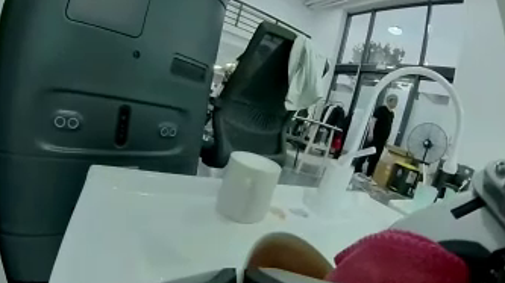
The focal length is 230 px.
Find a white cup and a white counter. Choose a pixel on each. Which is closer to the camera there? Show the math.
White cup: pixel (247, 186), depth ≈ 32.2 cm
White counter: pixel (135, 220), depth ≈ 26.0 cm
Depths: 26.0 < 32.2
Closer to the camera: white counter
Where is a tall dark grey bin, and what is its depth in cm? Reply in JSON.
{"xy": [111, 77], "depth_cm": 42.3}
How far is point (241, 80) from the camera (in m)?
0.897
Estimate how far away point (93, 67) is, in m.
0.392
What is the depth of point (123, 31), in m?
0.405
